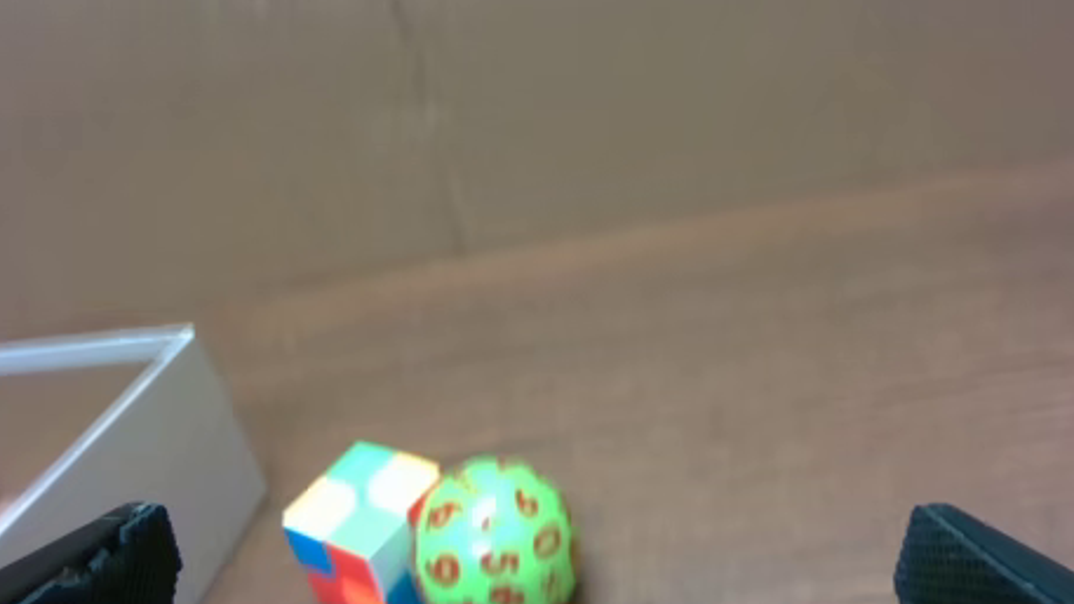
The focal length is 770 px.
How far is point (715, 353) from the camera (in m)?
0.445
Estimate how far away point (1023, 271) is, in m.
0.454
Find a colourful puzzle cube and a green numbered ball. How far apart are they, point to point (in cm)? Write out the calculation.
Colourful puzzle cube: pixel (348, 522), depth ≈ 30.6 cm
Green numbered ball: pixel (494, 532), depth ≈ 27.3 cm
Difference in the image plane ≈ 6.0 cm
Depth difference = 30.6 − 27.3 = 3.3 cm
Total distance = √(difference in the image plane² + depth difference²) = √(6.0² + 3.3²) = 6.8 cm
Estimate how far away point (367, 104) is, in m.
0.592
